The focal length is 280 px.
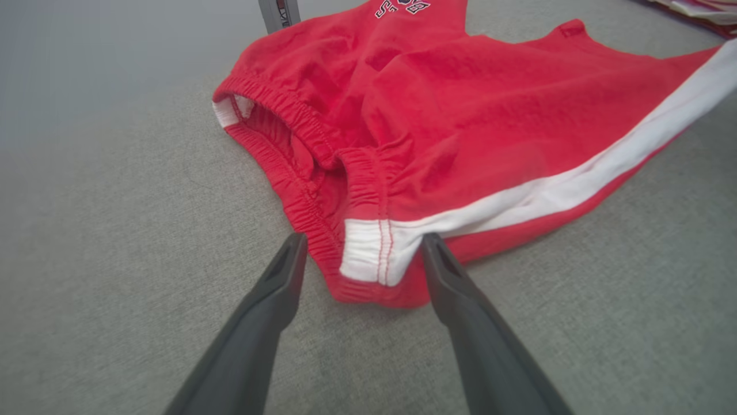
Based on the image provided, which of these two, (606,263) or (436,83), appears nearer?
(606,263)

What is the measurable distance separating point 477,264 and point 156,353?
0.160 metres

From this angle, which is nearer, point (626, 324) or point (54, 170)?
point (626, 324)

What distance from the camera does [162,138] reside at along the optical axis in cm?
21.5

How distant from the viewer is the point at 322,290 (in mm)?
139

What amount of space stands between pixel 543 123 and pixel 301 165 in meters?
0.145

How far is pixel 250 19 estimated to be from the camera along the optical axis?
1.583 feet

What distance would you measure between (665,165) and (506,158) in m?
0.136

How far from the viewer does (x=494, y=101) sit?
167mm

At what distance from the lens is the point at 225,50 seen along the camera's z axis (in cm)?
49.6

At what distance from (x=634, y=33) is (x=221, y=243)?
0.437 metres

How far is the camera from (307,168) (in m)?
0.167

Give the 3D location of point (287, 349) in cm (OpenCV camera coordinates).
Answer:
(-3.7, 5.8, 12.6)

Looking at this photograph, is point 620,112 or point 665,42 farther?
point 665,42

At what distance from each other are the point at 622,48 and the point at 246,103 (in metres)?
0.352

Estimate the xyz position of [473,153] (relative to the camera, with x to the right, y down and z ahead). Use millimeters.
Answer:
(55, -35, 149)

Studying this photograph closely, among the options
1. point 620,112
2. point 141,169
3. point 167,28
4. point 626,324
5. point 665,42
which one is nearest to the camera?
point 626,324

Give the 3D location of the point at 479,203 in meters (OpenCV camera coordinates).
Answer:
(0.047, -0.007, 0.120)

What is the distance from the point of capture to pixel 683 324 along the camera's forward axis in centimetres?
13.3

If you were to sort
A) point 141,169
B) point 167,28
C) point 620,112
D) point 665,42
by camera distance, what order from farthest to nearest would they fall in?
point 167,28
point 665,42
point 141,169
point 620,112

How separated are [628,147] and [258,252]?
8.31 inches

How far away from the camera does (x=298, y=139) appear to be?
171 mm

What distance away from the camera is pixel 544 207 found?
13.2 centimetres
